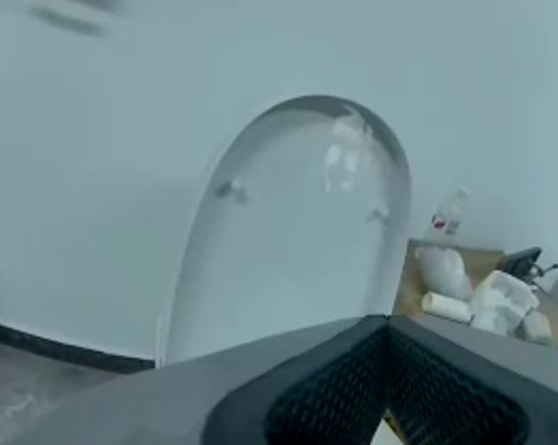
**Question:** How long would a straight line from the spot at pixel (x=322, y=277) to the lid at (x=297, y=222) be in cm? Leave out the unit.
**Answer:** 12

**Question:** In the actual world, the spot at pixel (x=301, y=137) is how far from the spot at pixel (x=405, y=15) in cm? Leave out the unit.
**Answer:** 39

**Question:** Compared to the lid at (x=297, y=222), how much farther from the lens is the spot at pixel (x=556, y=54) in cm? Leave out the unit.
**Answer:** 8

**Question:** Looking at this photo, what's the depth of the spot at pixel (x=273, y=128) in cm? Leave out the unit.
**Answer:** 45

**Question:** The spot at pixel (x=148, y=284) and the spot at pixel (x=301, y=137): which is further from the camera?
**Answer:** spot at pixel (x=148, y=284)

**Question:** Depth to the spot at pixel (x=322, y=277), please. Measure in cm. Leave out the unit.
**Answer:** 56

